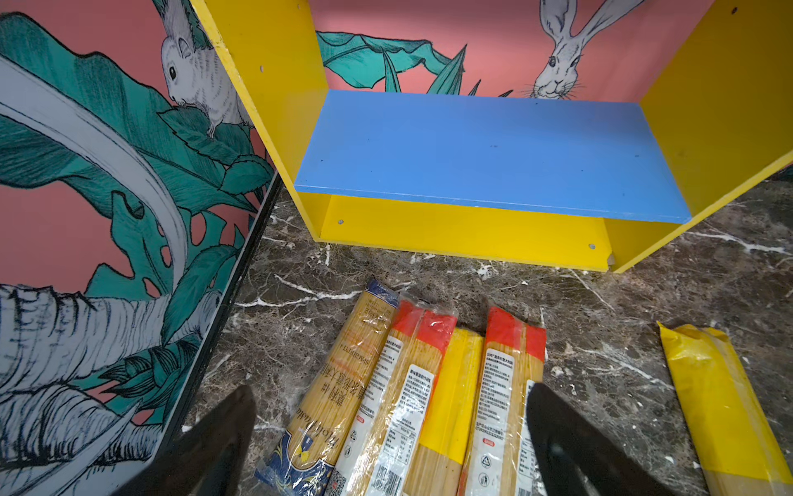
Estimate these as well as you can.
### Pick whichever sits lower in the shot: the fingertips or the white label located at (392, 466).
the white label located at (392, 466)

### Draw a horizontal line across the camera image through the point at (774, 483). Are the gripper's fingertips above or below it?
above

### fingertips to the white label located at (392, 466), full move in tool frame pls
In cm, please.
right: 0.4, then down: 25.7, then forward: 10.5

